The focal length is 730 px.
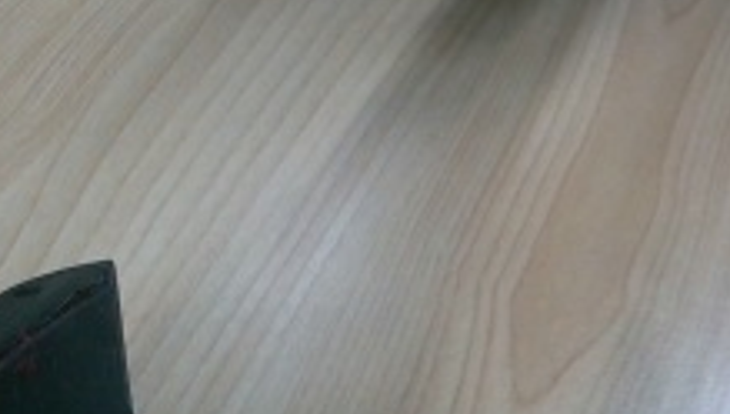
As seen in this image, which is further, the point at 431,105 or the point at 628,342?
the point at 431,105

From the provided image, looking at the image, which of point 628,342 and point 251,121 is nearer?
point 628,342

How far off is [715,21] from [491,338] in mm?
125

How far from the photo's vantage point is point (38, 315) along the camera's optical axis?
6.9cm

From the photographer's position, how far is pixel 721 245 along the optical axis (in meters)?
0.16

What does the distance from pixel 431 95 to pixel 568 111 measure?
0.04 metres

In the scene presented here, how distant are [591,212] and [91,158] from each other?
0.401ft

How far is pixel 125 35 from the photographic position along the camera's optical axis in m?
0.21

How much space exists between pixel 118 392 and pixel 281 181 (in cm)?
10.3

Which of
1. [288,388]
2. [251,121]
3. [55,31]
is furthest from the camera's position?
[55,31]

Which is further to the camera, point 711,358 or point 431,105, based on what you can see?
point 431,105

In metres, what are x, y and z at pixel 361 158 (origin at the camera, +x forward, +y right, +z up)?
(0.181, -0.001, 0.012)

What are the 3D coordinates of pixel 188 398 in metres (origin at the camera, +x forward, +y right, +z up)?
(0.144, -0.035, -0.038)

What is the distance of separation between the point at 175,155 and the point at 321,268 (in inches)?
1.99

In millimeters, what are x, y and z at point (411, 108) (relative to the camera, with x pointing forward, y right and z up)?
(191, 12, 25)

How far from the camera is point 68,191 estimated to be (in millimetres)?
178

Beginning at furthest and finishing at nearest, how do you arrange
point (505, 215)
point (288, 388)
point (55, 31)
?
point (55, 31) > point (505, 215) > point (288, 388)

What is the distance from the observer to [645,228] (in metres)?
0.17

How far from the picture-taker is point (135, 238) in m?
0.17

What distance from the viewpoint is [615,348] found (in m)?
0.15

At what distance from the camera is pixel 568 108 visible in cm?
18.9

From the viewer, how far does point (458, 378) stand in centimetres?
14.4
